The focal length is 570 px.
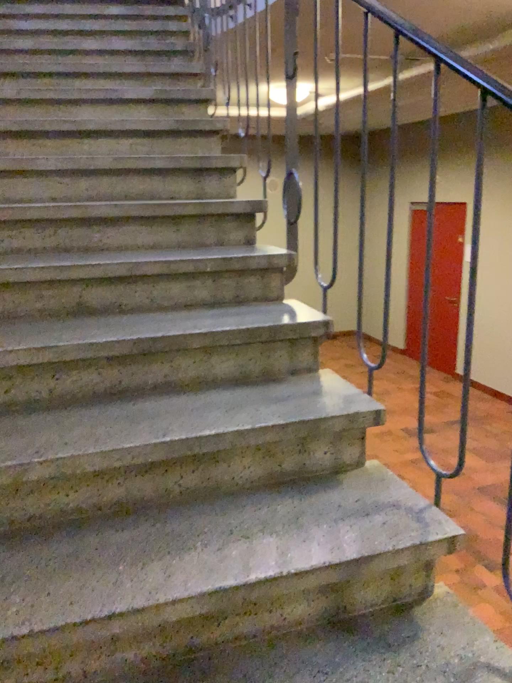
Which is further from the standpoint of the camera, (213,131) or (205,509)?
(213,131)

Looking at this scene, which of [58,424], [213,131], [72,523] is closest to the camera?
[72,523]

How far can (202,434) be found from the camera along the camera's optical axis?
1.30 m

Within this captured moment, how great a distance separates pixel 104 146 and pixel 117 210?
0.49 metres

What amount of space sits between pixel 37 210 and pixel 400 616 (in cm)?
170

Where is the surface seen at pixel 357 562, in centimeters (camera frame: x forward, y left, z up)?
(113, -20, -45)

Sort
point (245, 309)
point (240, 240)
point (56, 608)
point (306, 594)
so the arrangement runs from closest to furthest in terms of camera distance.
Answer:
point (56, 608)
point (306, 594)
point (245, 309)
point (240, 240)

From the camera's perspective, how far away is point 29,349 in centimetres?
145

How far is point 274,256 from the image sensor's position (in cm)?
188

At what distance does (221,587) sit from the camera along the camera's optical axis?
104 cm

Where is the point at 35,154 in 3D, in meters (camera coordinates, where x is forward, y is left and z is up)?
(2.23, 0.86, 0.70)

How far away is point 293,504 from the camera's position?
1303 mm

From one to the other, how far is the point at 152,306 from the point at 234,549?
91 cm

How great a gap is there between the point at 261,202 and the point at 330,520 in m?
1.27

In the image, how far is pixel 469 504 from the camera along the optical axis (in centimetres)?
430

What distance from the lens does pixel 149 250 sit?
78.9 inches

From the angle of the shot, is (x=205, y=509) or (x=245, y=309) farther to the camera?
(x=245, y=309)

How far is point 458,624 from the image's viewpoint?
3.78 ft

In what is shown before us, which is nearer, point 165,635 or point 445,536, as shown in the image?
point 165,635

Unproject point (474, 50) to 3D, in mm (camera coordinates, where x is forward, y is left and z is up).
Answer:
(3791, -1462, 1884)

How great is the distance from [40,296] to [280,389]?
79 cm

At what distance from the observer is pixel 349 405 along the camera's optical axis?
142cm

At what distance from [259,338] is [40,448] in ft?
2.16
